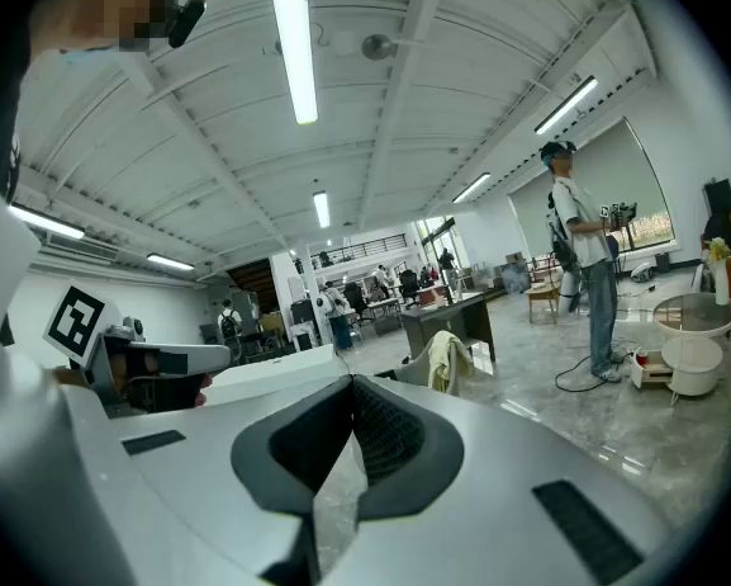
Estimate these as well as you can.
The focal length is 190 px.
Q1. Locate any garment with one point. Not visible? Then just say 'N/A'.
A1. x=447, y=359

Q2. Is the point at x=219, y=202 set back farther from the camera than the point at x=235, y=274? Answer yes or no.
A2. no

